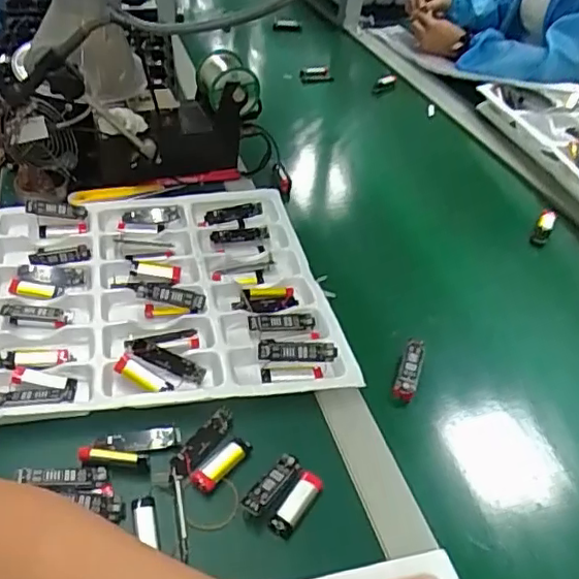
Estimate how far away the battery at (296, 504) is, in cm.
45.6
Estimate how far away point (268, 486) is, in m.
0.46
